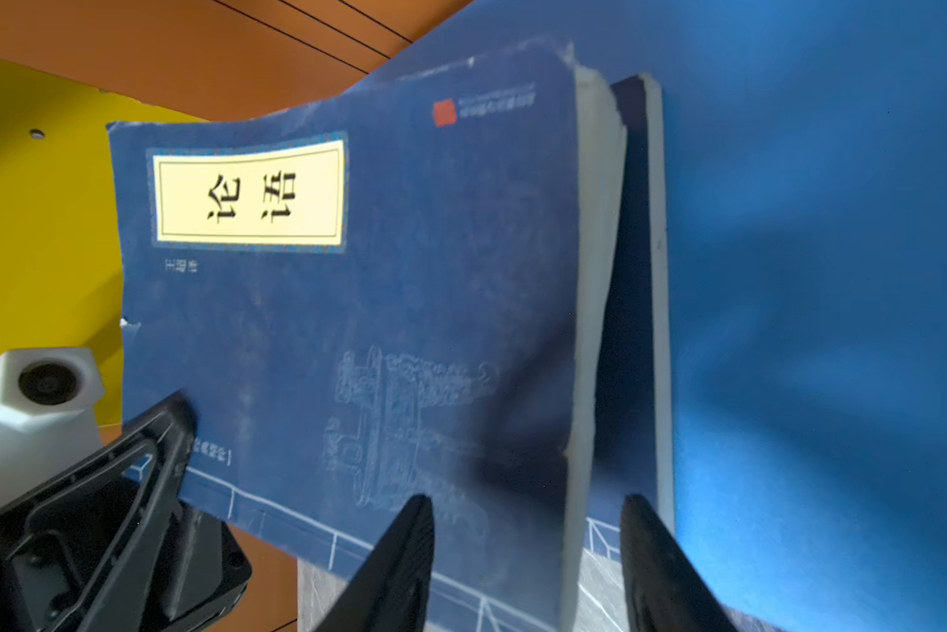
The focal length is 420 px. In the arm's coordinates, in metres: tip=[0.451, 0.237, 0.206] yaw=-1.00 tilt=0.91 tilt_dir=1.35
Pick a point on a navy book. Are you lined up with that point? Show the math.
Navy book: at (360, 300)
Spot straight below the gripper: (546, 503)
Offset right in the picture ≈ -0.055 m
Offset up in the picture ≈ 0.047 m
Picture right, in the arm's axes = (cos(yaw), sin(yaw)) = (cos(-1.00), sin(-1.00)) = (0.540, -0.841)
Picture up, in the arm's axes = (-sin(yaw), cos(yaw)) = (0.841, 0.540)
Move = offset right * picture right + offset up * picture up = -0.055 * (0.540, -0.841) + 0.047 * (0.841, 0.540) = (0.010, 0.072) m
New position = tip + move = (0.451, 0.237) + (0.010, 0.072) = (0.461, 0.309) m
Length of the move = sqrt(0.010^2 + 0.072^2) = 0.073 m
Lined up (within 0.02 m)? 0.073 >= 0.02, so no
